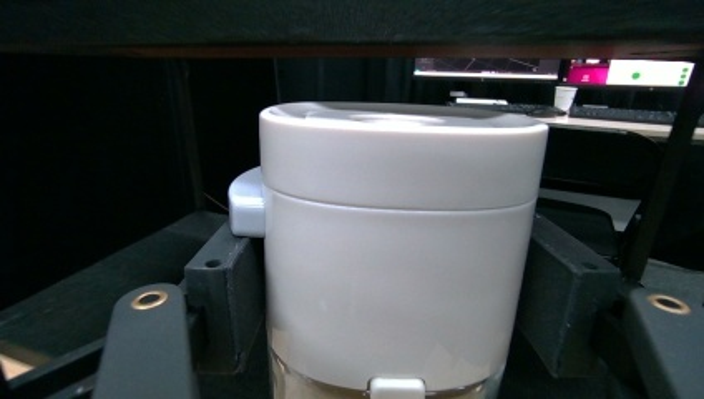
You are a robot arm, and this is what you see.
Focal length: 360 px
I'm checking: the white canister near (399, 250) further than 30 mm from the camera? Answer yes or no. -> Yes
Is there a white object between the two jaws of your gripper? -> Yes, there is a white object between the jaws.
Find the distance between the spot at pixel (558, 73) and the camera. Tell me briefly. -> The spot at pixel (558, 73) sits about 1493 mm away.
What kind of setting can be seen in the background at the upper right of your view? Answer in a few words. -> A desk with computer screens
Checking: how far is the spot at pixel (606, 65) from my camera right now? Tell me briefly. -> Depth: 1392 mm.
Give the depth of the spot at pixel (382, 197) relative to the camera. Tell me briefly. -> I'd say 59 mm.
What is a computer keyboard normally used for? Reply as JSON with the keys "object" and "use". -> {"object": "computer keyboard", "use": "typing text and commands into a computer"}
